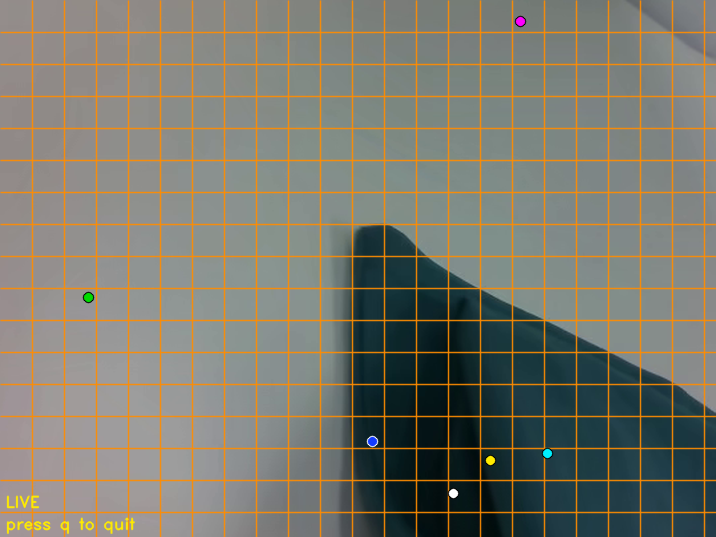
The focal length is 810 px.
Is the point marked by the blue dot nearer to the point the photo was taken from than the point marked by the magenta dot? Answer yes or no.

yes

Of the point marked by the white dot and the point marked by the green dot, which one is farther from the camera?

the point marked by the white dot

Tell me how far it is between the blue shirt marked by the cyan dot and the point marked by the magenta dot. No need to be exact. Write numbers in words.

forty-five centimetres

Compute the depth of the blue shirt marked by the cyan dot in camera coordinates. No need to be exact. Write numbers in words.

thirty-one centimetres

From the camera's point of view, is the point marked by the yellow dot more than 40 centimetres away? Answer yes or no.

no

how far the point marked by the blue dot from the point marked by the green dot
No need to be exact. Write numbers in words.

ten centimetres

